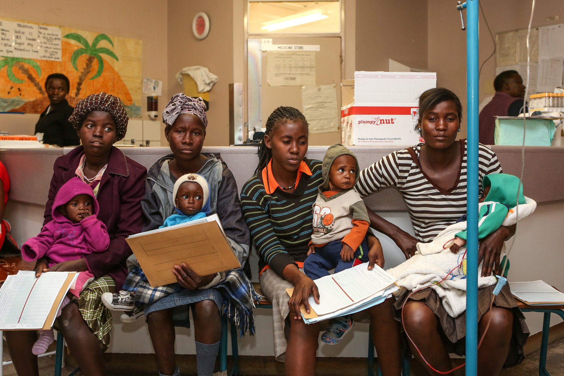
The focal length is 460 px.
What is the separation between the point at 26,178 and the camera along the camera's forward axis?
2.43 m

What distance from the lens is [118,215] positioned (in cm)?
190

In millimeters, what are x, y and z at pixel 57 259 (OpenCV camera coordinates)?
(-876, 281, 1778)

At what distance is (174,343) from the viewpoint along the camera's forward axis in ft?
6.34

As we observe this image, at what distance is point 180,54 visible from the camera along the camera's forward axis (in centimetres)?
539

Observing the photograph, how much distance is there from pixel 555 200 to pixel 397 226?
36.4 inches

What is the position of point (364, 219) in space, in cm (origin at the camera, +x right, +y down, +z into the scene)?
(31, 12, 174)

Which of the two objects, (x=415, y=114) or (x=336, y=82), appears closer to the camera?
(x=415, y=114)

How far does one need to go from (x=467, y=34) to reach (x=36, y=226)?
7.80 ft

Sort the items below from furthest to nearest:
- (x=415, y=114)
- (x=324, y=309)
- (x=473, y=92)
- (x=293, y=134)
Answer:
(x=415, y=114)
(x=293, y=134)
(x=324, y=309)
(x=473, y=92)

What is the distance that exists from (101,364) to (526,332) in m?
1.50

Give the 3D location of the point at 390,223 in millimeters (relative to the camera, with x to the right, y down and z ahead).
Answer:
(454, 150, 1905)

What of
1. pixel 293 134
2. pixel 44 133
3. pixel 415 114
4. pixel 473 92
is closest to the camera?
pixel 473 92

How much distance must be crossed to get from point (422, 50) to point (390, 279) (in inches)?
175

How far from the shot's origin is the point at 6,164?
2.60 meters

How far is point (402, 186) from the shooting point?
188 centimetres

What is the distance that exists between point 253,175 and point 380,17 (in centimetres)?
360

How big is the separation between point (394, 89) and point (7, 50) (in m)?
4.00

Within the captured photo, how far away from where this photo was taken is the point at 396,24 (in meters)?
5.09

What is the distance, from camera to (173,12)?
17.8ft

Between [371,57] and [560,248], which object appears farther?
[371,57]

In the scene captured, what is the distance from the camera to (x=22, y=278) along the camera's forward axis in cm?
169

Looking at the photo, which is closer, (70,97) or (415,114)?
(415,114)
